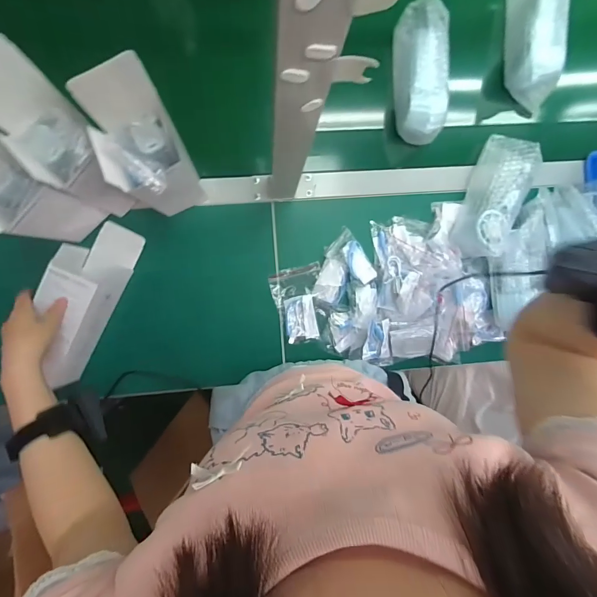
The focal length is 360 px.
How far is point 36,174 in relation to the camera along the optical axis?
1.241 ft

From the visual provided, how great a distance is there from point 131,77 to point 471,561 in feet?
1.489

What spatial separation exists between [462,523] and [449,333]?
440 mm

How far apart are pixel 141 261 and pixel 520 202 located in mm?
626

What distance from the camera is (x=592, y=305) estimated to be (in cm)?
25.9

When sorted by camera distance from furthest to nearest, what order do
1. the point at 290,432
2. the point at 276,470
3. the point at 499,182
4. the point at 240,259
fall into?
the point at 240,259 → the point at 499,182 → the point at 290,432 → the point at 276,470

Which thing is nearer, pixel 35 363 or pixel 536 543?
pixel 536 543

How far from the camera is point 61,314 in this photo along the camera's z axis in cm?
49.3

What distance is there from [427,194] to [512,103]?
225 millimetres

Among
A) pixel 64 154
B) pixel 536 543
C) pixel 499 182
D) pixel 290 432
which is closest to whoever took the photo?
pixel 536 543

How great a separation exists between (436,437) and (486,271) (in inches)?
16.91

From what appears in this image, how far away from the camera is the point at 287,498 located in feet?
0.681

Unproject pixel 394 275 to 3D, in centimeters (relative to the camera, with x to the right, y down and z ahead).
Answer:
(15.4, -3.7, 57.2)

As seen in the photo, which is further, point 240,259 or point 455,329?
point 240,259

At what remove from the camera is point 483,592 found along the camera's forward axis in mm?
155

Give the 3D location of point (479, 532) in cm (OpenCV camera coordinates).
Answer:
(8.6, 11.1, 17.0)

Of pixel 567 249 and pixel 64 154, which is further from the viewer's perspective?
pixel 64 154

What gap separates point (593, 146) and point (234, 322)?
882 millimetres

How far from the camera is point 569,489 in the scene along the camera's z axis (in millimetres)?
202

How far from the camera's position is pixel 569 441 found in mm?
228

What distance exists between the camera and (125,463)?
1470mm

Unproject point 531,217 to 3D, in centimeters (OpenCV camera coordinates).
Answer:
(35.8, -12.4, 54.9)

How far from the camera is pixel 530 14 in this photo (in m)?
0.546
